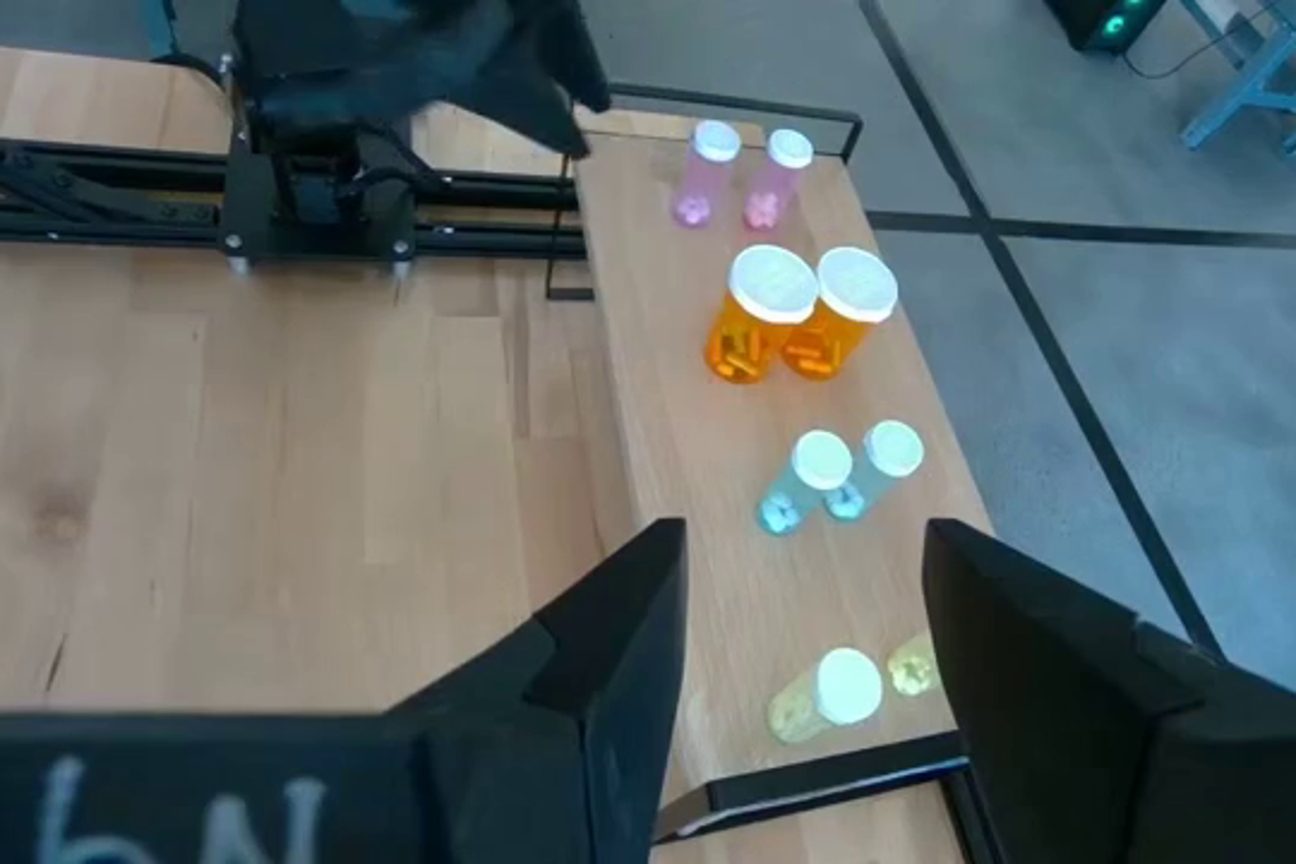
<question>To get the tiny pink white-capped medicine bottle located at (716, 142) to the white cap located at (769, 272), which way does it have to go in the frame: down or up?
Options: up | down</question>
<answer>down</answer>
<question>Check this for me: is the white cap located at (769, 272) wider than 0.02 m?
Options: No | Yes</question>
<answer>Yes</answer>
